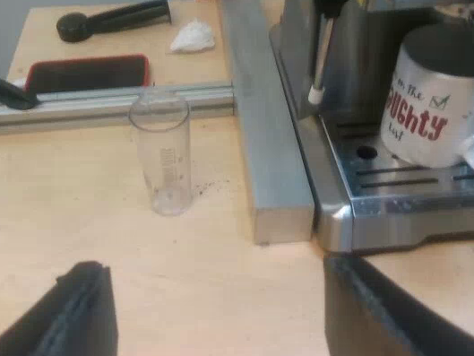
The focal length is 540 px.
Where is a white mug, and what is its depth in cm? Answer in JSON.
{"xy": [432, 112], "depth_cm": 42.9}
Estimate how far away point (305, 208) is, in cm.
45.5
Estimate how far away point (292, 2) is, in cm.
53.2
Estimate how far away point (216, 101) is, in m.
0.597
